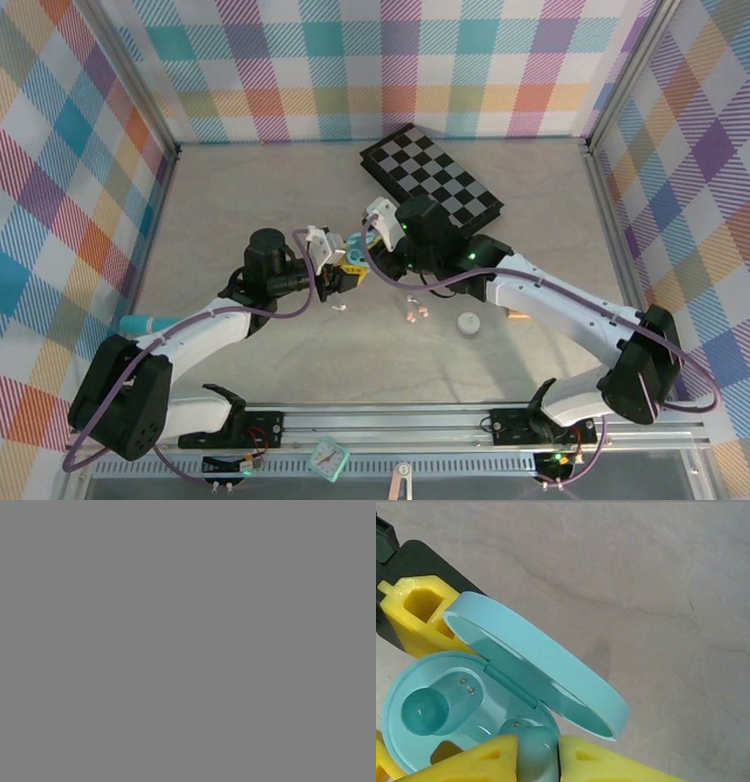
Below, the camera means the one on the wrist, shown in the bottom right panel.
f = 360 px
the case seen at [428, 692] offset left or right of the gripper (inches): 1.3 left
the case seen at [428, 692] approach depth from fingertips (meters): 0.020
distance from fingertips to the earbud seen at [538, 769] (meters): 0.007
